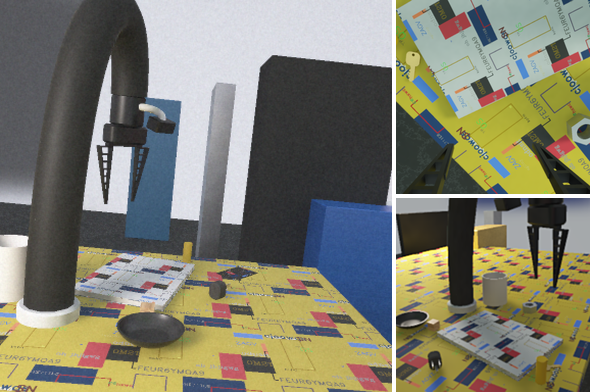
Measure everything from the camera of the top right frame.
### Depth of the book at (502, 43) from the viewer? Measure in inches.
10.6

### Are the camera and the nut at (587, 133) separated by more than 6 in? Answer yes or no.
yes

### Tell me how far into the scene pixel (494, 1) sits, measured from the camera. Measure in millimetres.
254

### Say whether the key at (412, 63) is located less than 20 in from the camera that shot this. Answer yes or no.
yes

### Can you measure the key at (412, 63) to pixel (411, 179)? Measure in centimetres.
114.9

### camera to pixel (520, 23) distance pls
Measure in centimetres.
26.3

